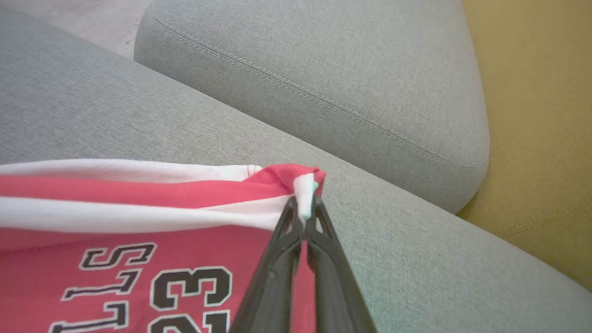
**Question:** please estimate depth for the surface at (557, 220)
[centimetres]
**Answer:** About 28.4 cm

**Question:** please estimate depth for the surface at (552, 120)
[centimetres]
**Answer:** About 33.0 cm

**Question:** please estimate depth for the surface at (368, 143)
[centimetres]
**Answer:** About 33.7 cm

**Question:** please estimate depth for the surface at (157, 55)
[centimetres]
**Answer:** About 34.2 cm

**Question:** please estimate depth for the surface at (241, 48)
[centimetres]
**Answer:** About 33.2 cm

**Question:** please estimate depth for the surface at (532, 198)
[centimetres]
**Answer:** About 31.4 cm

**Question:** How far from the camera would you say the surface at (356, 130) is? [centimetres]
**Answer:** About 33.3 cm

